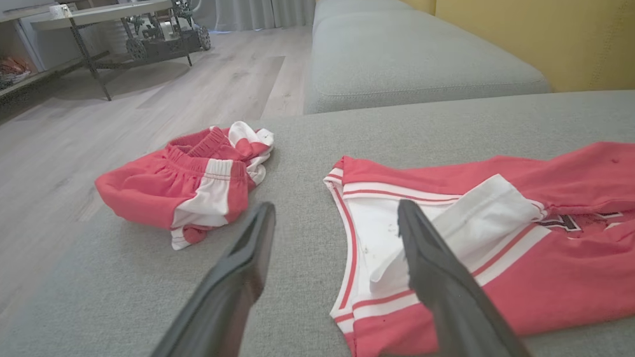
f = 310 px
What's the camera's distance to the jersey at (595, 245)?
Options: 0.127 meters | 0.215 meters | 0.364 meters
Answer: 0.215 meters
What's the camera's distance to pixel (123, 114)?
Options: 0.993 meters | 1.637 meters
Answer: 1.637 meters
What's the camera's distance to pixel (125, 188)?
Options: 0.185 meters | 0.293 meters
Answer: 0.293 meters
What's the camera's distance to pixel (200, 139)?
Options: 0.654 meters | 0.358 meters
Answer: 0.358 meters
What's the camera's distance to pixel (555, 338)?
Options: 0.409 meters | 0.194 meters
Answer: 0.194 meters
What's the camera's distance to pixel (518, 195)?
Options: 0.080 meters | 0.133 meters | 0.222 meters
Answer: 0.222 meters
